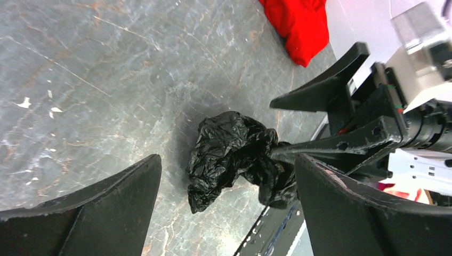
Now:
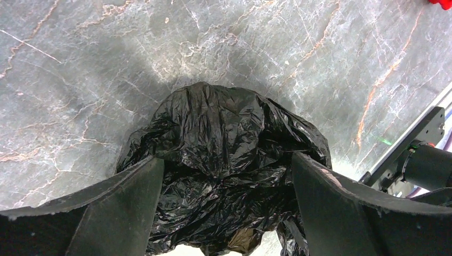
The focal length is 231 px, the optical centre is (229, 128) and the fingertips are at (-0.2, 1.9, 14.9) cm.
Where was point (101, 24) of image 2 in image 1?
[128, 78]
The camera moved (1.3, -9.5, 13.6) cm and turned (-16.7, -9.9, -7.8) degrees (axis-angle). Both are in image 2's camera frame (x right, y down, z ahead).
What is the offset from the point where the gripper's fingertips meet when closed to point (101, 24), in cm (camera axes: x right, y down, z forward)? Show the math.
Match in image 1: (128, 78)
Lens distortion: small
Without the rotation = (128, 78) rotated by (16.7, 9.9, 7.8) degrees = (176, -6)
Disparity in x = 176 - 101 = 75 px
Pixels from centre = 176 - 229 = -53 px
Depth = (focal length × move right - pixels from centre × move ahead) / disparity = (231 × 1.3 - (-53) × 13.6) / 75 = (300.3 - (-720.8)) / 75 = 1021.1 / 75 = 13.6 cm
Right of the camera = (x - centre x) × depth / focal length = (101 - 229) × 13.6 / 231 = -7.5 cm
Down from the camera = (y - centre y) × depth / focal length = (24 - 128) × 13.6 / 231 = -6.1 cm
Offset = (right, down, depth) - fingertips = (-7.5, -6.1, 13.6) - (-0.2, 1.9, 14.9) = (-7.3, -8.0, -1.3) cm
Between the fingers? no
